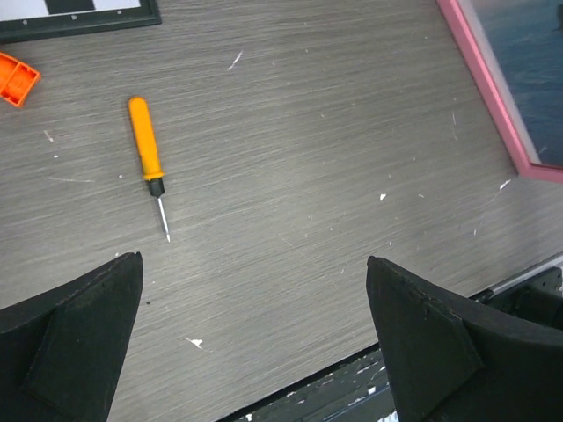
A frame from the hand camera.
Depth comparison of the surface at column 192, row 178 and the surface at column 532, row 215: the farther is the surface at column 532, row 215.
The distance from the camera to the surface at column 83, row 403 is 95 millimetres.
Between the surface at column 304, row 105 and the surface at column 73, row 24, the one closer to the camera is the surface at column 73, row 24.
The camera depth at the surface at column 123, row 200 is 347 millimetres.
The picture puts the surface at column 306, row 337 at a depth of 461 millimetres.
